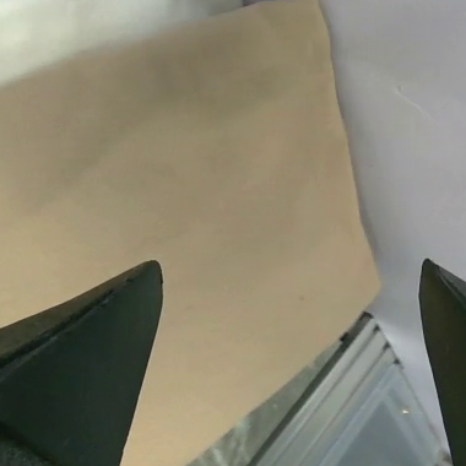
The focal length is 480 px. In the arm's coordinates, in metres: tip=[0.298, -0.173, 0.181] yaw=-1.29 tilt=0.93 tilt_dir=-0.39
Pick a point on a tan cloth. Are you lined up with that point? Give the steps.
Tan cloth: pixel (188, 148)
Going straight down, the gripper lands at: (160, 223)
Error right in the picture ≈ 0.014 m
Error up in the picture ≈ 0.034 m
Picture right, in the arm's axes = (cos(yaw), sin(yaw)) = (cos(-1.29), sin(-1.29)) = (0.277, -0.961)
Picture up, in the arm's axes = (-sin(yaw), cos(yaw)) = (0.961, 0.277)
Move = error right × picture right + error up × picture up = 0.014 × (0.277, -0.961) + 0.034 × (0.961, 0.277) = (0.037, -0.004) m
Target = tip + move = (0.298, -0.173) + (0.037, -0.004) = (0.335, -0.177) m
Length of the move = √(0.037² + (-0.004)²) = 0.037 m
Lined up (within 0.02 m)? 0.037 ≥ 0.02, so no
